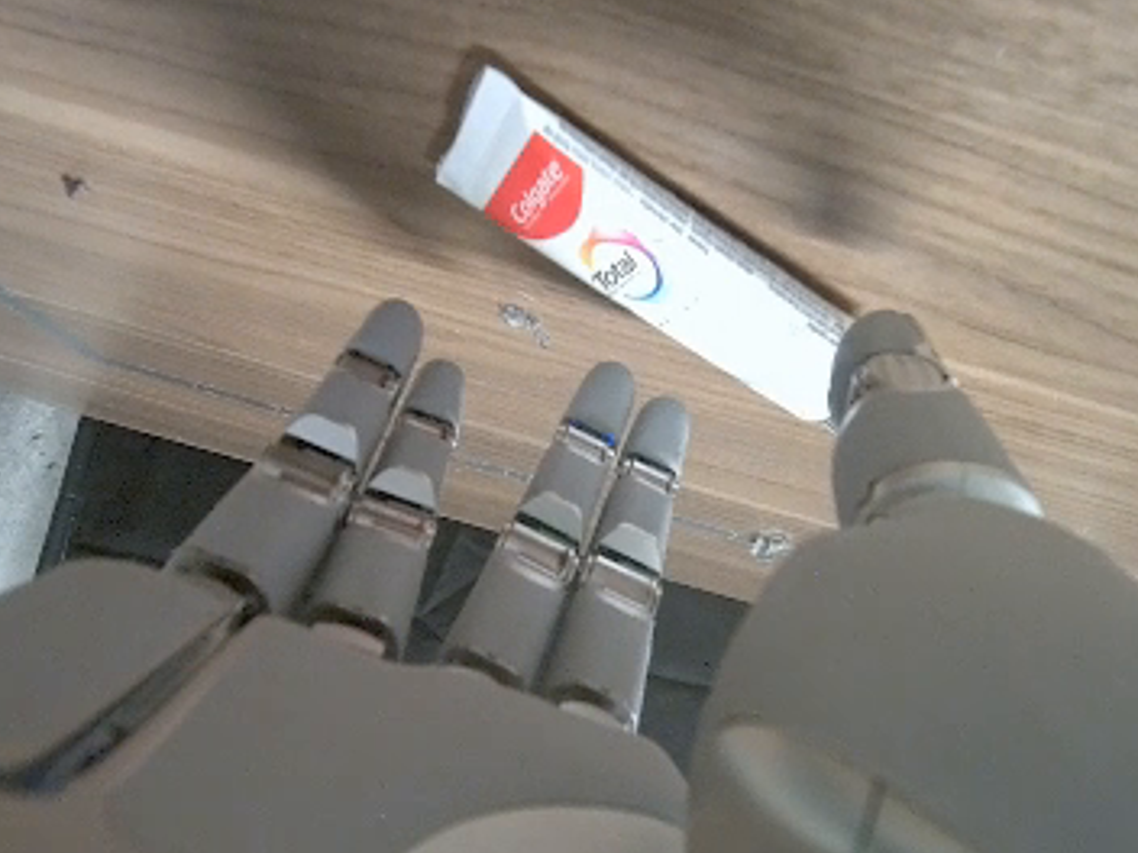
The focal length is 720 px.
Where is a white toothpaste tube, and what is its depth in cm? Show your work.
Location: (525, 169)
Endpoints: (616, 298), (684, 200)
Apparent size = √((684 - 616)² + (298 - 200)²) = 119 px
Actual size ≈ 2.4 cm
Depth = focal length × actual size / apparent size = 720 × 2.4 / 119 = 14.5 cm
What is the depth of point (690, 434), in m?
0.28
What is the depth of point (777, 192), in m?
0.14
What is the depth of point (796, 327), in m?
0.16
